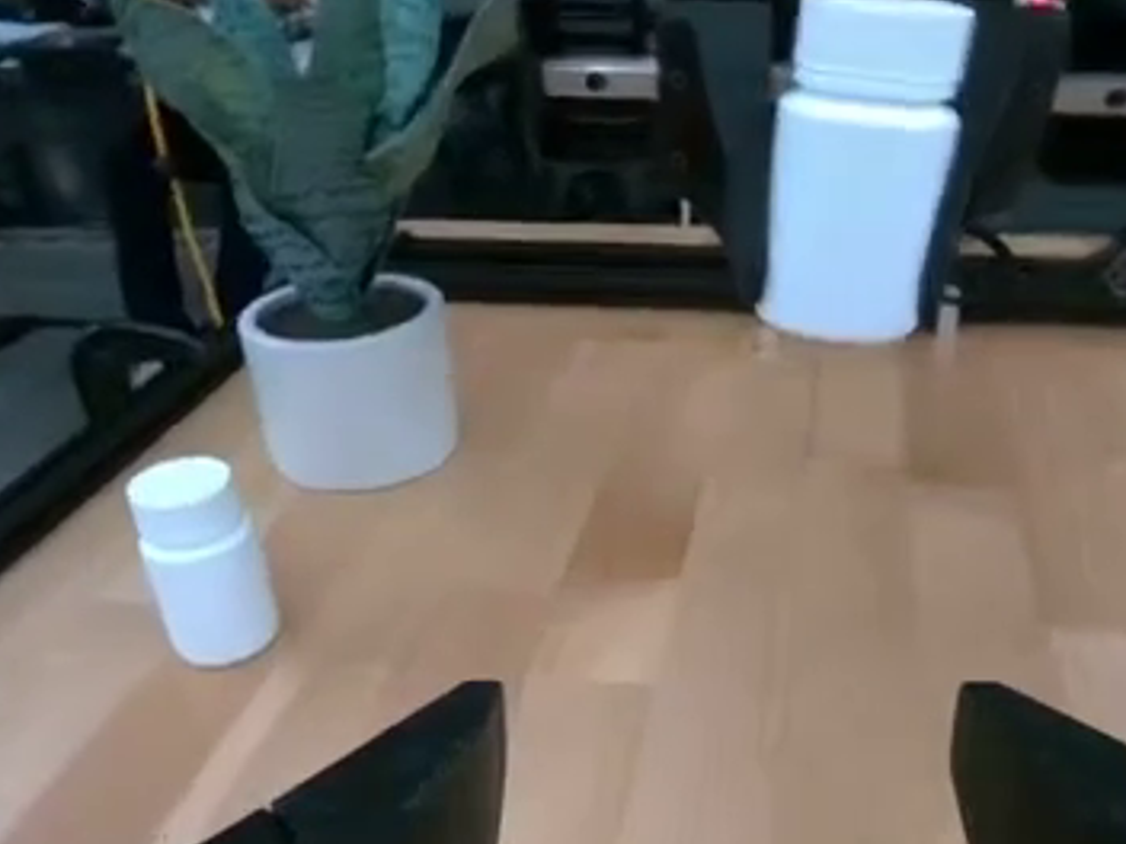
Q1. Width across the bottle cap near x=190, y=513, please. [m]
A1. 0.032

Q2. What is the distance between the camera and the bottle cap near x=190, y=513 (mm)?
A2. 348

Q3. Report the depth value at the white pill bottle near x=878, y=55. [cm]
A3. 20.8

